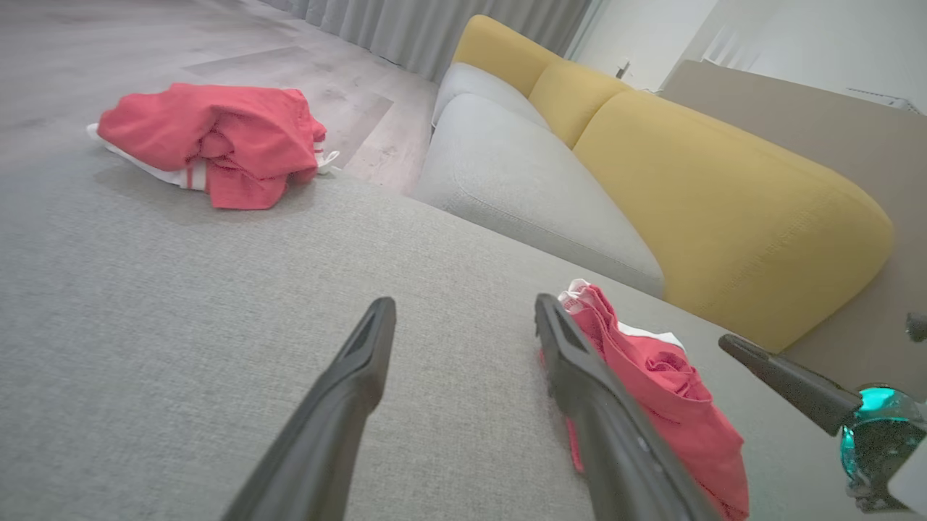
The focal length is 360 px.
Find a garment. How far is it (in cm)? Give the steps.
Location: (223, 140)
Edge pixels: (203, 189), (209, 85)
Size in the image = sqrt((209 - 203)**2 + (189 - 85)**2) = 104 px
Physical size ~ 8.1 cm
Depth = focal length * physical size / size in the image = 360 * 8.1 / 104 = 28.0 cm
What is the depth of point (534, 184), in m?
0.77
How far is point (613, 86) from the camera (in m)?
1.60
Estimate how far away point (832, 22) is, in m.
1.26
